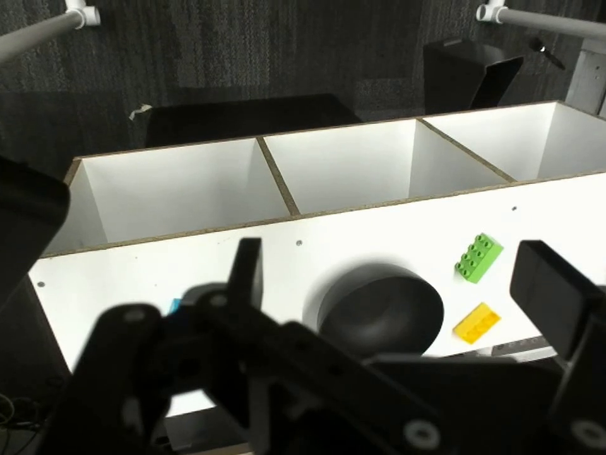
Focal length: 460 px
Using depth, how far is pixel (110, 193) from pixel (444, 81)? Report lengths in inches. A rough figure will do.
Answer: 38 inches.
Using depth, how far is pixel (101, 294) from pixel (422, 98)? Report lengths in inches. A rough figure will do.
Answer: 47 inches.
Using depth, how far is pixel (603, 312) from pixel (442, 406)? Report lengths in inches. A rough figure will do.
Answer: 2 inches.
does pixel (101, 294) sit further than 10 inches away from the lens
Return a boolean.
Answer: True
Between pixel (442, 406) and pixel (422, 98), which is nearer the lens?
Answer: Pixel (442, 406).
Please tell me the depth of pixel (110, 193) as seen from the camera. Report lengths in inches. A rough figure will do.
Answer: 32 inches.
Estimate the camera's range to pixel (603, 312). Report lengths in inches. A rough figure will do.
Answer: 4 inches.
